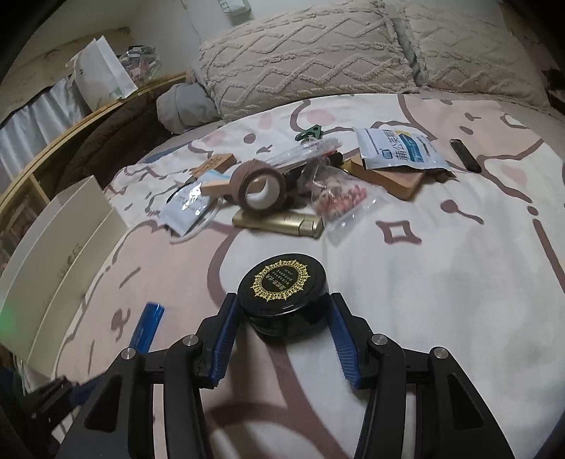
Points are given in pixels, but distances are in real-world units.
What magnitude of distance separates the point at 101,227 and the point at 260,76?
0.590 metres

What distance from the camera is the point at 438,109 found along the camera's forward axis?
0.235 m

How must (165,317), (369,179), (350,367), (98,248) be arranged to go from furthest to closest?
(98,248) > (369,179) > (165,317) > (350,367)

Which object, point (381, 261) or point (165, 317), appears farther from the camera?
point (165, 317)

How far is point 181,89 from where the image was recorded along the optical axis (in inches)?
25.25

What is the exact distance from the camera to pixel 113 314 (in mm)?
168

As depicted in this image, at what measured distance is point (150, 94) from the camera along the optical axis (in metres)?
0.636

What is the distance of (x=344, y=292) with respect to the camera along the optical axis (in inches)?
4.59

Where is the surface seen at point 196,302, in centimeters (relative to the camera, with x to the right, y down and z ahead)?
(-6.3, 4.3, 14.5)

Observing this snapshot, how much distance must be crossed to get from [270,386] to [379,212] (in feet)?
0.449

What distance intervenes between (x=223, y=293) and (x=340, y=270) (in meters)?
0.079

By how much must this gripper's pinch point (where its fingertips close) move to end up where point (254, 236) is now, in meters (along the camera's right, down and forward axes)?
(-0.025, -0.042, 0.047)

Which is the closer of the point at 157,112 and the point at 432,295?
the point at 432,295

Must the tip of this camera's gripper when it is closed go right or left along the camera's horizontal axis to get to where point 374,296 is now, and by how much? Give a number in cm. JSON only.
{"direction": "right", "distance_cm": 4.7}

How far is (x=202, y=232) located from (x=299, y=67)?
588 millimetres

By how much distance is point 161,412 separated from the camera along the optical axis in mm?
83

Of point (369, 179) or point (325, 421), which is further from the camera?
point (369, 179)

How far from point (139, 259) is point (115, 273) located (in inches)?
1.86

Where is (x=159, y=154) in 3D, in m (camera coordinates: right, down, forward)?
(-0.369, -0.263, 0.529)

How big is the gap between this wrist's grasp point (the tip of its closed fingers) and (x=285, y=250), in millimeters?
41

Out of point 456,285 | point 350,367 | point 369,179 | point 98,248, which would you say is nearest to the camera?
point 350,367

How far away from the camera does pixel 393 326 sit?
0.093m

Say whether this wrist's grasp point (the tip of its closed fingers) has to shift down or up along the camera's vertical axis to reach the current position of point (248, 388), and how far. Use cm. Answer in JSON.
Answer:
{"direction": "down", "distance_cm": 3.9}

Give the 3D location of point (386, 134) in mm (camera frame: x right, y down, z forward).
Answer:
(99, -106, 178)

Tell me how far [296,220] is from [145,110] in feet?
2.975

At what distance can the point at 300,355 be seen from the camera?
100 mm

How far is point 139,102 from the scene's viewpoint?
600 millimetres
